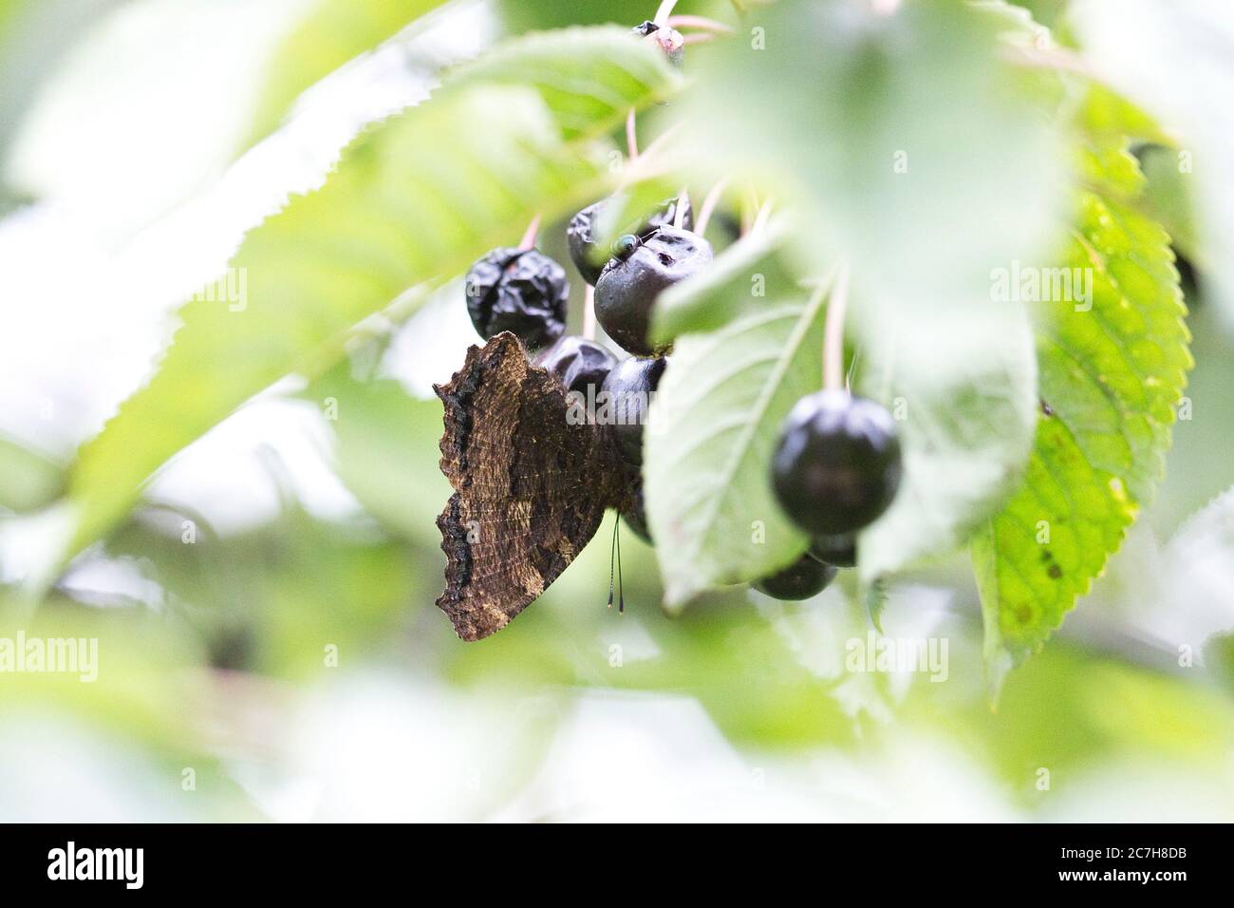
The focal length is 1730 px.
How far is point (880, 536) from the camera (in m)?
0.148
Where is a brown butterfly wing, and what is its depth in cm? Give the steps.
Location: (514, 485)
Opposite edges: (504, 627), (516, 337)
Apparent size = sqrt((516 - 504)^2 + (627 - 337)^2) = 290 px
True size ≈ 2.9 cm
Depth = focal length * true size / apparent size = 1730 * 2.9 / 290 = 17.3 cm
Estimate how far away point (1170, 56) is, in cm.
13.6
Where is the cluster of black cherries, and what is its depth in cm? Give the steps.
Location: (629, 284)
Opposite edges: (496, 250), (871, 521)
Apparent size = sqrt((871 - 496)^2 + (521 - 250)^2) = 463 px
True size ≈ 4.7 cm
Depth = focal length * true size / apparent size = 1730 * 4.7 / 463 = 17.6 cm
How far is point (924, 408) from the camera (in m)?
0.150
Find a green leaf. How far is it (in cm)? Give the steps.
Location: (370, 247)
Opposite edges: (69, 489), (642, 45)
Apparent size = sqrt((642 - 69)^2 + (489 - 45)^2) = 725 px
True size ≈ 6.5 cm
Depth = focal length * true size / apparent size = 1730 * 6.5 / 725 = 15.5 cm
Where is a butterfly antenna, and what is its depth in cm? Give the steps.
Location: (620, 577)
Opposite edges: (618, 514), (622, 614)
Apparent size = sqrt((622 - 618)^2 + (614 - 514)^2) = 100 px
True size ≈ 1.3 cm
Depth = focal length * true size / apparent size = 1730 * 1.3 / 100 = 22.5 cm
